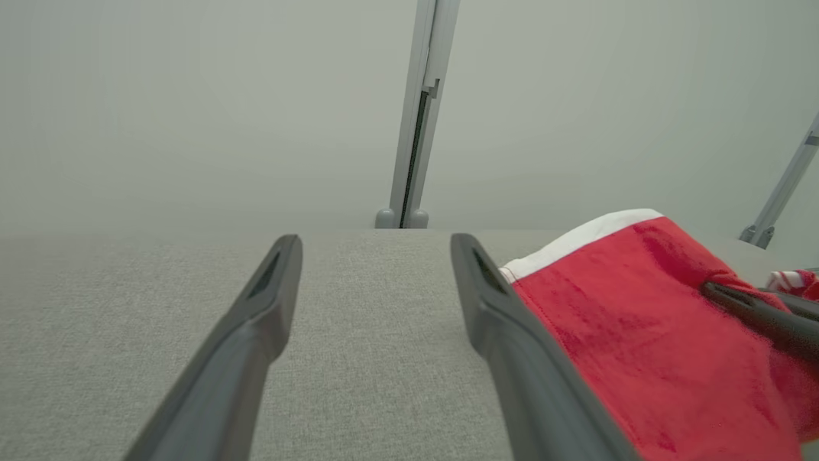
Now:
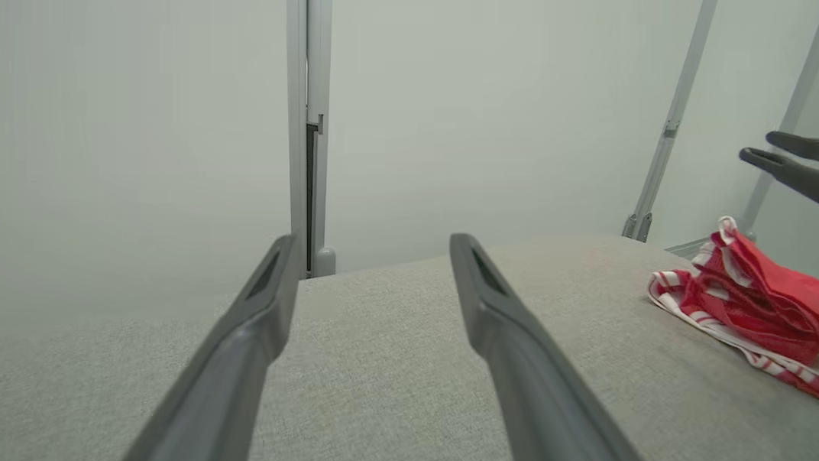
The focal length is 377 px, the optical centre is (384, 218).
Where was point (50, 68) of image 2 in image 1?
[215, 16]
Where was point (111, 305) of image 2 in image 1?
[234, 229]
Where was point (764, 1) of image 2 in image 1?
out of view
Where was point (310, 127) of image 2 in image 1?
[424, 93]
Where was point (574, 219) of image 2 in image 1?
[682, 220]
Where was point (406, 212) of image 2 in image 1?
[503, 185]
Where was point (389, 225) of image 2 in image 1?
[484, 197]
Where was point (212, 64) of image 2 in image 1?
[347, 22]
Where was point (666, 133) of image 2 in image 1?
[809, 140]
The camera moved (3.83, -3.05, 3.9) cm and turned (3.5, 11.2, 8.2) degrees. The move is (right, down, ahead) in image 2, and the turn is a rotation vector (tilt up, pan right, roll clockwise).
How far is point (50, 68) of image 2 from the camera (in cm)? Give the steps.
Match in image 1: (215, 16)
Lens distortion: too large to triangulate
Estimated depth ≈ 47.7 cm
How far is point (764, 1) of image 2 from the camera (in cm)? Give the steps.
Match in image 1: out of view, so can't triangulate
Estimated depth ≈ 101.1 cm
